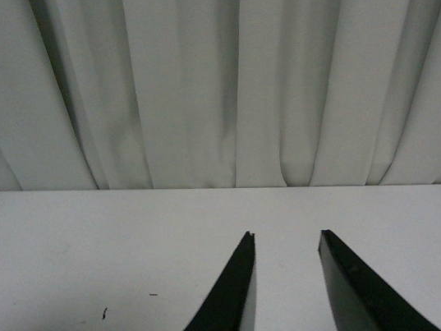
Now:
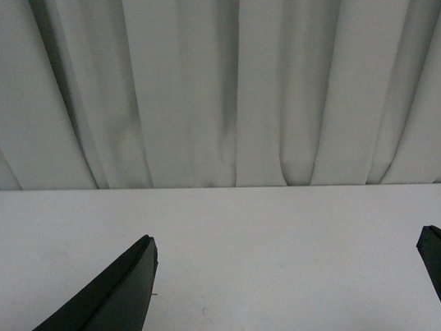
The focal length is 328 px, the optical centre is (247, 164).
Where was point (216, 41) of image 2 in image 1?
[216, 42]
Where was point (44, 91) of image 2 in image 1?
[45, 92]
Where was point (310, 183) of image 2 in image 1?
[309, 184]
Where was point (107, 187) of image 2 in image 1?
[108, 188]
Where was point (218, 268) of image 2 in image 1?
[217, 268]
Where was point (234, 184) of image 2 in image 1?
[234, 185]
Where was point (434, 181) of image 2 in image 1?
[433, 182]
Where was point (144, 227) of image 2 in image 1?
[144, 227]
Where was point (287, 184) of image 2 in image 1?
[287, 185]
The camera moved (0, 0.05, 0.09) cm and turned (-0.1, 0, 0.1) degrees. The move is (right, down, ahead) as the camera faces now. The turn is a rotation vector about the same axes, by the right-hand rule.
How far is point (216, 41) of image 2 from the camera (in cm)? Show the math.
Same point in image 1: (216, 42)
Lens distortion: small
With the camera's turn undone = (216, 42) rotated by (0.1, 0, -0.1) degrees = (216, 41)
Disparity in x = 216 - 216 = 0 px, too small to triangulate
Depth ≈ 42.0 cm
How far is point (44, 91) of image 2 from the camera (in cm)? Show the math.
Same point in image 1: (45, 92)
Lens distortion: small
With the camera's turn undone = (45, 92) rotated by (0.1, 0, -0.1) degrees = (45, 92)
Disparity in x = 45 - 44 = 1 px, too small to triangulate
Depth ≈ 46.2 cm
